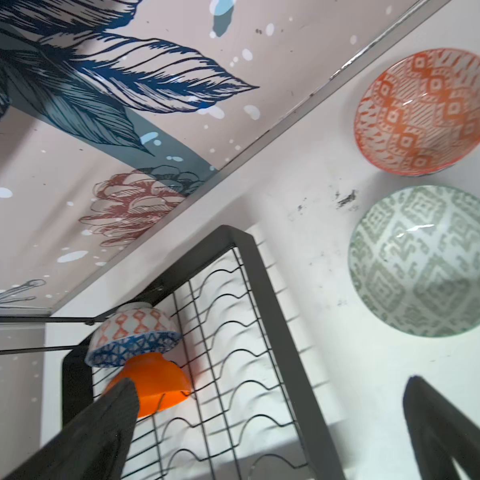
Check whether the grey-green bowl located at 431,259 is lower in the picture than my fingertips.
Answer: nope
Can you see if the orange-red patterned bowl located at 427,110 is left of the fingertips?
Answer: nope
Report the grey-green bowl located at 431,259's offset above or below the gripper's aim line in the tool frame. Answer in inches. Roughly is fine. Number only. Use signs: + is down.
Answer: 2
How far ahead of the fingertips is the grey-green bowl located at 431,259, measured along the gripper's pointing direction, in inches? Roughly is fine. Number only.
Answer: 6
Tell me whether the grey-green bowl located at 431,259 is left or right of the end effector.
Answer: right
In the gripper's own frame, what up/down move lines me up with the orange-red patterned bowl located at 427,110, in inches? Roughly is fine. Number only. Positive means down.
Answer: -3
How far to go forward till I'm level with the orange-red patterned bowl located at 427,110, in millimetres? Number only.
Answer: 246
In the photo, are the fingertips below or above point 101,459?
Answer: above
